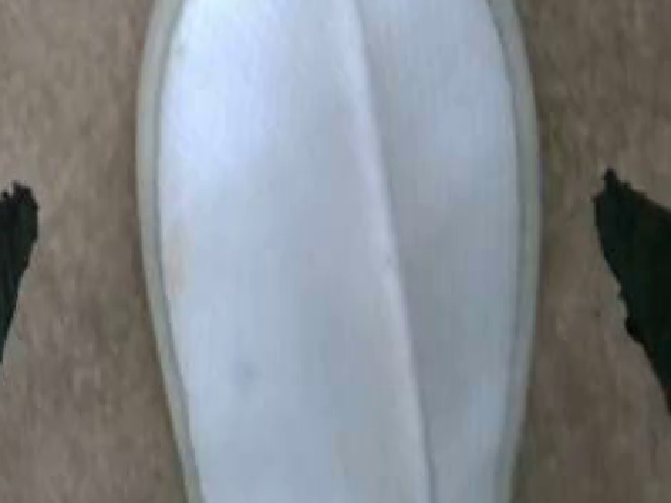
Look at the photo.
Am I right that the surface at 594,353 is closer to the camera than the white slipper near 341,270, or not?
nope
Am I right that the surface at 252,269 is closer to the camera than the surface at 24,488, or not?
yep
Am I right that the surface at 486,212 is closer to the camera than the surface at 117,409, or not?
yep
What's the z-distance of the surface at 30,431 from the camera?
21.5 centimeters
Camera-to-surface at 167,232 range?
19.0 centimeters
Straight-line distance, the surface at 24,488 to the white slipper near 341,270?
12.4 centimeters
